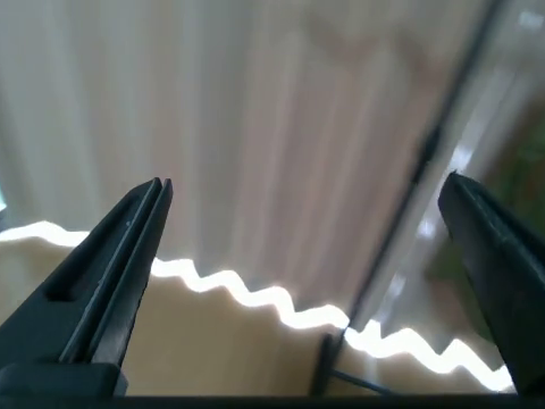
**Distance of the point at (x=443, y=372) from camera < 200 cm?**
yes

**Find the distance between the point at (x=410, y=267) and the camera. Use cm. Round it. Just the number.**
96

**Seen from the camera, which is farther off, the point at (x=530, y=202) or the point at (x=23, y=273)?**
point at (x=23, y=273)

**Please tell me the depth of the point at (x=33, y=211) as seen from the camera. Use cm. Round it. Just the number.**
132

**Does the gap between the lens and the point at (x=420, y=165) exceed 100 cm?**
no

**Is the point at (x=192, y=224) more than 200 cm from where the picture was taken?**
no

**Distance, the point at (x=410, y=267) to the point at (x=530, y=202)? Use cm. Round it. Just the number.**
35

